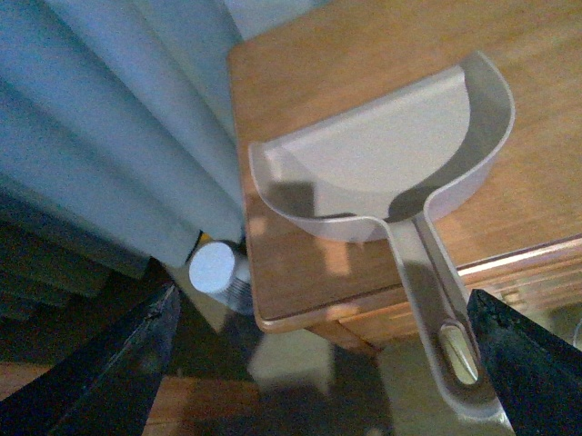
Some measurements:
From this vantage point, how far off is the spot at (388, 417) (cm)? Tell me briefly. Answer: Depth: 69.7 centimeters.
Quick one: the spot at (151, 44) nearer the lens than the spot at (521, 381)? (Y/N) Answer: N.
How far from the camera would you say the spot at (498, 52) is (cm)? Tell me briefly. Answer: Somewhere near 36.9 centimeters.
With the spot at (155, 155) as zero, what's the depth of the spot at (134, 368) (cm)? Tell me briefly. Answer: Looks like -52.9 centimeters.
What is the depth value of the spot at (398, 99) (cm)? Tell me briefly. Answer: The depth is 37.6 centimeters.
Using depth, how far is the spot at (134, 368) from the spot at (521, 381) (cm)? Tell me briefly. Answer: 8.6 centimeters or so.
